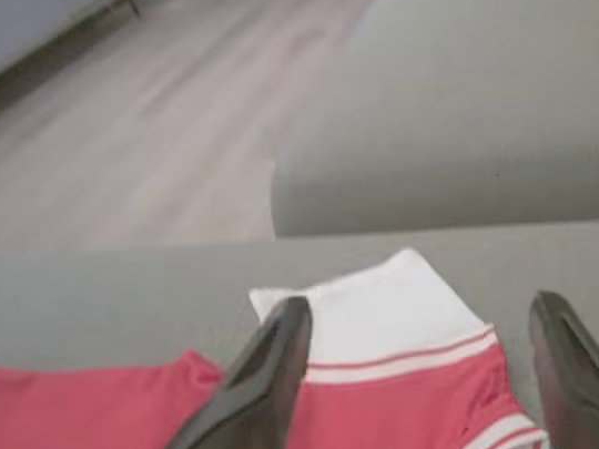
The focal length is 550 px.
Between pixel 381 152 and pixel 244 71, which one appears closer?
pixel 381 152

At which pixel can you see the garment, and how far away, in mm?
(391,424), 287 mm

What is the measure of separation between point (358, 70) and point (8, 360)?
0.533m

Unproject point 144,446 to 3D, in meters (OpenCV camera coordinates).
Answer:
(-0.092, 0.134, 0.342)

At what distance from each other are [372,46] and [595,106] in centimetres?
37.5

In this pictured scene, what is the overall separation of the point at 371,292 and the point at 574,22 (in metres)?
0.517

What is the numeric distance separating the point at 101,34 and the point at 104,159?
5.329 feet

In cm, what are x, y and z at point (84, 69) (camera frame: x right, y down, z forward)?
(-93.4, -68.7, 272.6)

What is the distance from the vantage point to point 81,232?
4.866 feet

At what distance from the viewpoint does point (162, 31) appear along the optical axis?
9.362 ft

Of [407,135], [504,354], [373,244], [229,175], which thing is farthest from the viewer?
[229,175]

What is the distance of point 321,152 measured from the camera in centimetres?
66.0

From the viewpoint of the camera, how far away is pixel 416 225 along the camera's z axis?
0.595 metres

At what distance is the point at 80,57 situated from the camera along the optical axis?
2.915m

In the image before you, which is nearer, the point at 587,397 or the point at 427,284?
the point at 587,397

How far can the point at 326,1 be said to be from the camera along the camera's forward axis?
2.469 metres

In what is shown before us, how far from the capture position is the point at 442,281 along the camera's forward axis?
36.7 cm

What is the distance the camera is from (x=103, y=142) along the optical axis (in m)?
1.928
